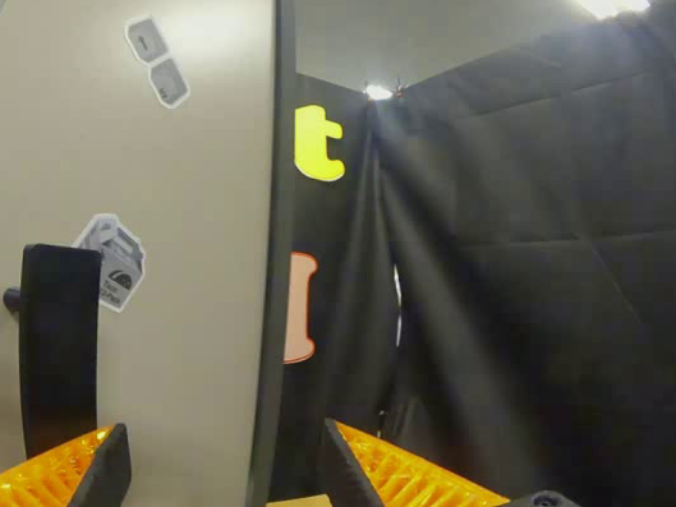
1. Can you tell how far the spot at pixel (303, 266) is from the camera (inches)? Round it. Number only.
42
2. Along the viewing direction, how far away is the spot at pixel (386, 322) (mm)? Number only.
1170
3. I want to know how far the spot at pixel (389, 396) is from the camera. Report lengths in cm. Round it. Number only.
114
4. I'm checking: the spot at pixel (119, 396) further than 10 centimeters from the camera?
yep
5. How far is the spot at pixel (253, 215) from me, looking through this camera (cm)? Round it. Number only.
31
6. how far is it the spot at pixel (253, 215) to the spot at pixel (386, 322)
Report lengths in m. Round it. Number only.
0.93
